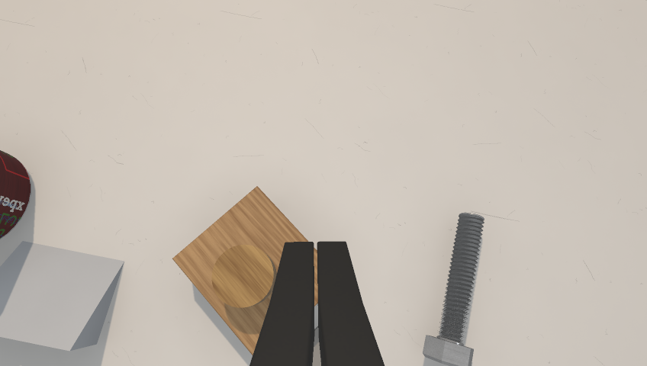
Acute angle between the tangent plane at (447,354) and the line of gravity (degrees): 89
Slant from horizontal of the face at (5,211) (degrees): 90
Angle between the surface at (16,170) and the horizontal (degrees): 90
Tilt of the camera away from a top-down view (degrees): 16
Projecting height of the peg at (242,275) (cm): 1.9
